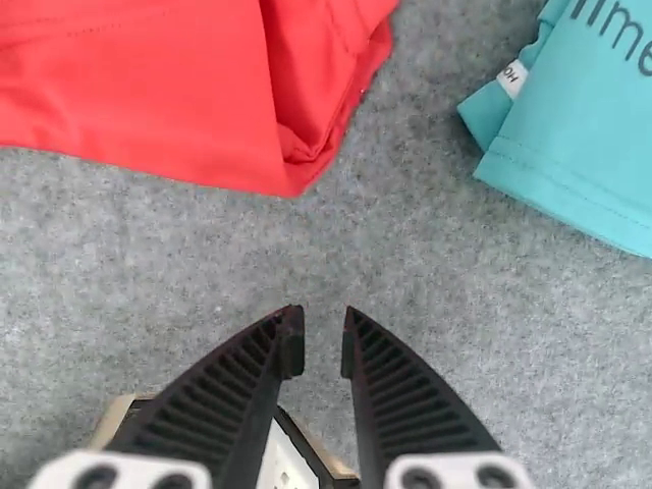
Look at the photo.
Q: does the camera sit more than 9 inches from the point at (545, 182)
Write 1 for yes and 0 for no.
A: 0
Q: What's the z-distance of the point at (254, 127) from the camera?
A: about 6.0 inches
Q: distance camera the point at (334, 406)
A: about 8.9 inches
Q: Give me the depth of the point at (349, 159).
A: about 7.7 inches
